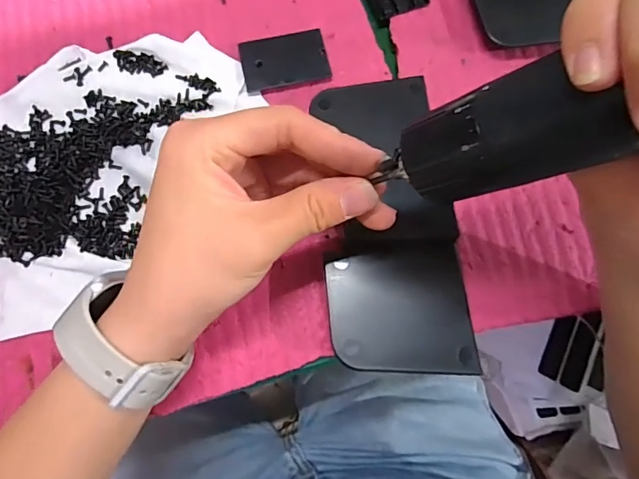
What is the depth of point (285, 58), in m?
0.30
